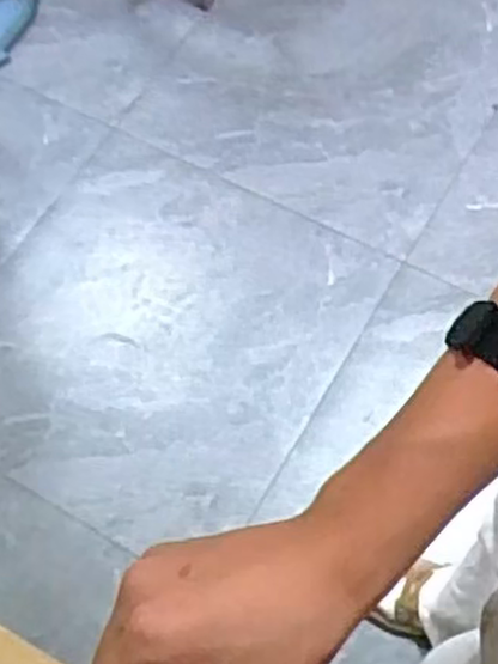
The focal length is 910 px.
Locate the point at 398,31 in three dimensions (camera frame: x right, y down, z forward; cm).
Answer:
(25.9, -52.4, 154.5)

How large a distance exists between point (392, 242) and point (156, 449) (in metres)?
0.479

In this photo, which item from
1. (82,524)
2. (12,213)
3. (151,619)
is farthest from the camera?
(12,213)

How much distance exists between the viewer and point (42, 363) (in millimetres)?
1452

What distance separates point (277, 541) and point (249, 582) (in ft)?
0.073

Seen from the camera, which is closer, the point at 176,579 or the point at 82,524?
the point at 176,579

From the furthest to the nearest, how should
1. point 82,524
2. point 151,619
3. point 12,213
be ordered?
point 12,213
point 82,524
point 151,619

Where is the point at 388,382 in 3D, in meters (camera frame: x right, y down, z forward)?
(0.209, 0.074, 1.350)

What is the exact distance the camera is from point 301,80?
1563 mm

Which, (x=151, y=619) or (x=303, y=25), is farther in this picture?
(x=303, y=25)

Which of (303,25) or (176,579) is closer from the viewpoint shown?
(176,579)

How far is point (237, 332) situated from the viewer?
1.415 meters

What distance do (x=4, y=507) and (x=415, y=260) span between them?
706mm

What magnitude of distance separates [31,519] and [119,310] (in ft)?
1.090

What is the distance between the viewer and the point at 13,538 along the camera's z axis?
1.356m

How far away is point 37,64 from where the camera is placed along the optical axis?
5.554 ft

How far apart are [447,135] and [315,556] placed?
1.229 m

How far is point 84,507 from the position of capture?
1.360 m

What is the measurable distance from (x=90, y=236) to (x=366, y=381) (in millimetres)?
518

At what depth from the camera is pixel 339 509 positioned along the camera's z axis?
14.04 inches

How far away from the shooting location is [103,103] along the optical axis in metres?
1.626

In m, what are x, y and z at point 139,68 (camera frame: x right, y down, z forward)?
(-0.192, -0.471, 1.641)

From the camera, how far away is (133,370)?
142.9cm
